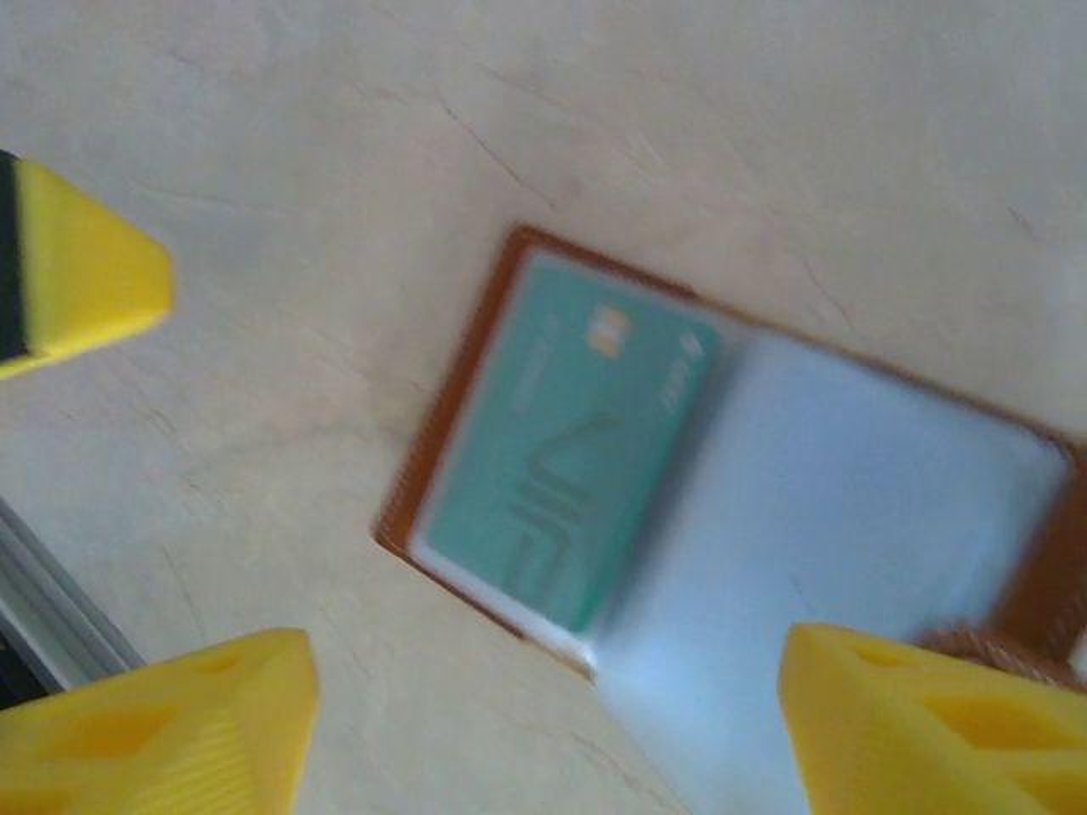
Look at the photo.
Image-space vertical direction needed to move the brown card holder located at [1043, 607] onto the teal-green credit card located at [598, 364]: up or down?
up

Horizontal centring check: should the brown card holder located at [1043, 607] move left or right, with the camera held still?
left

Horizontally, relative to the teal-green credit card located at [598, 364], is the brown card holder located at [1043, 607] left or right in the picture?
right

